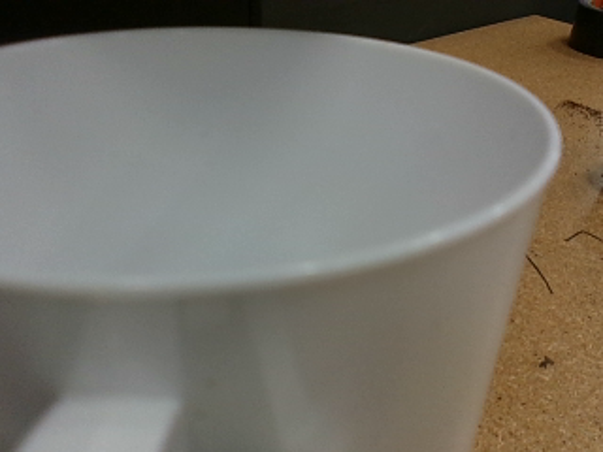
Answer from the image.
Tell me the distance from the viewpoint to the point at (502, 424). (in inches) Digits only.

9.3

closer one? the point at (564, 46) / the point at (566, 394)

point at (566, 394)

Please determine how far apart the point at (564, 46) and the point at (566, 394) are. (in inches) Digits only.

22.1

